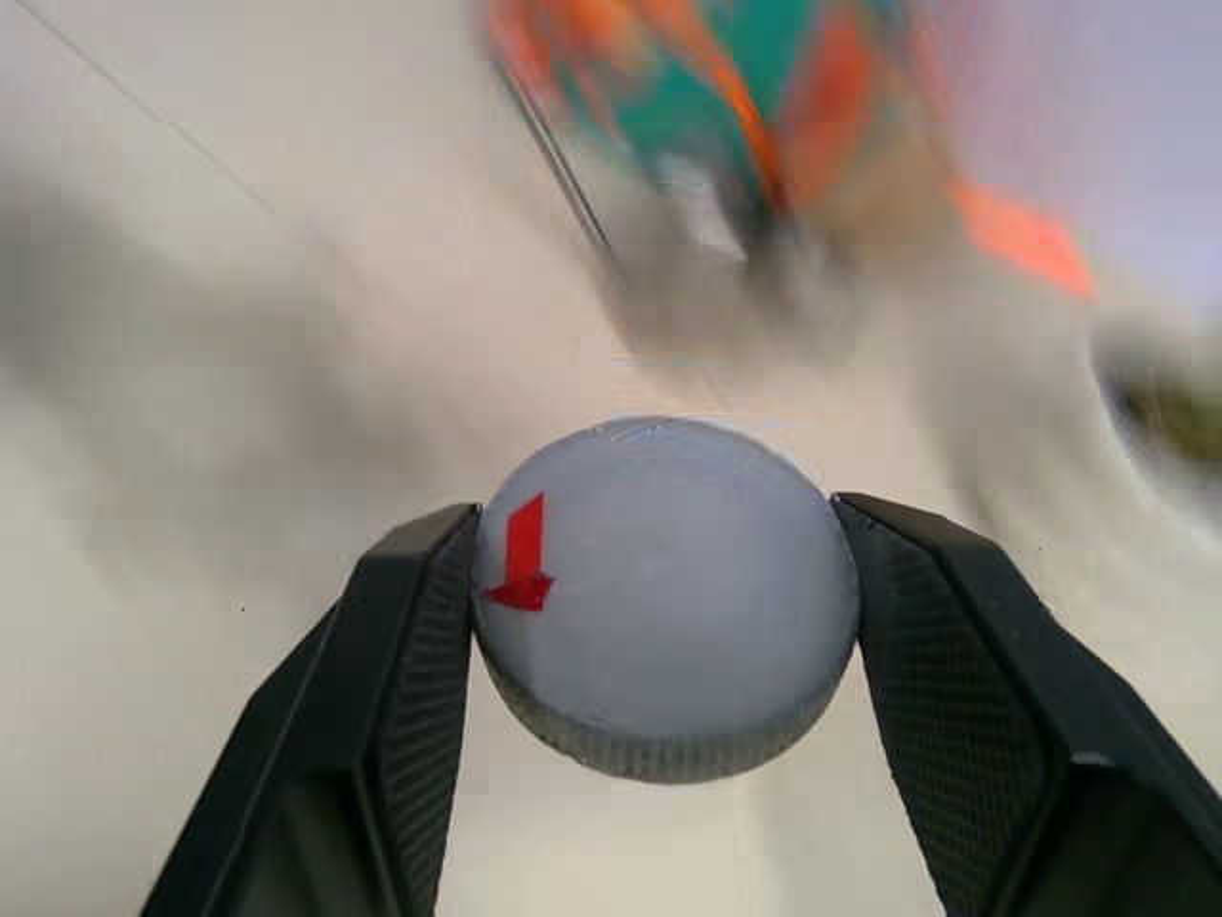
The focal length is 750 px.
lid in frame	Yep
